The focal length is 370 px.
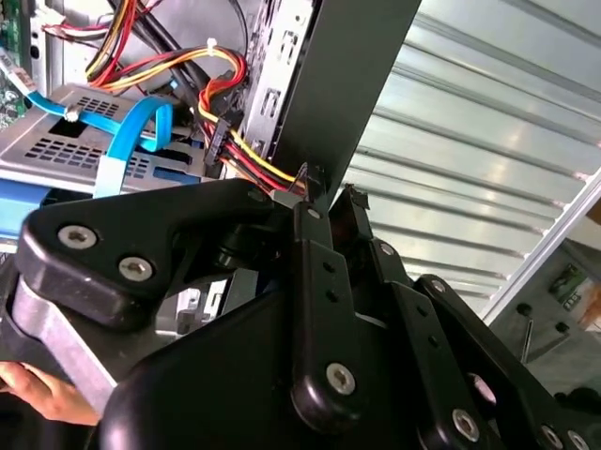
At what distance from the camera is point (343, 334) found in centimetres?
7.4

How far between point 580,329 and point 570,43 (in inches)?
94.00

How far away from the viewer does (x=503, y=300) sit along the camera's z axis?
546 millimetres

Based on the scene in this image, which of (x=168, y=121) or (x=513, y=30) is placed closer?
(x=168, y=121)

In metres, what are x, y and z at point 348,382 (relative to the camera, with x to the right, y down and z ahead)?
(0.009, 0.028, 0.065)

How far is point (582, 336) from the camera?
218.4cm

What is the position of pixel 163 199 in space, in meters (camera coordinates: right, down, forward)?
(-0.033, -0.006, 0.090)

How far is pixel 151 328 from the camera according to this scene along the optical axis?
7.2 cm

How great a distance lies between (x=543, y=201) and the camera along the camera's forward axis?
1.467ft

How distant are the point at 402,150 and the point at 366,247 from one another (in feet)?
0.891

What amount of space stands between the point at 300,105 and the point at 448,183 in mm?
304

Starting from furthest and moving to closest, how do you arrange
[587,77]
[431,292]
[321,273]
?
[587,77], [431,292], [321,273]

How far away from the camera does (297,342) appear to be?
0.071 meters

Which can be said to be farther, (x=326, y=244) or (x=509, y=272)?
(x=509, y=272)

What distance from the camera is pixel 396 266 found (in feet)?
0.393

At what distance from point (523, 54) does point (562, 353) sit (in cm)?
258.2

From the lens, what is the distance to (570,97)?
371 millimetres

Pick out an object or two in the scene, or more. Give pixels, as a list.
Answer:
- cable (254, 164)
